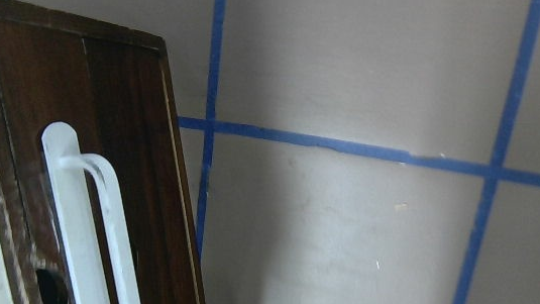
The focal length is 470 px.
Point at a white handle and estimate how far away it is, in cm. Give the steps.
Position in the image: (67, 163)
Endpoints: (63, 249), (128, 235)
Apparent size = √((128 - 63)² + (249 - 235)²) = 66 px
Physical size ≈ 4.0 cm
Distance = focal length × physical size / apparent size = 470 × 4.0 / 66 = 28.5 cm
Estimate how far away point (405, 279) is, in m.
0.398
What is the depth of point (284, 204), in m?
0.419
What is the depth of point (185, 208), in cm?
43.7
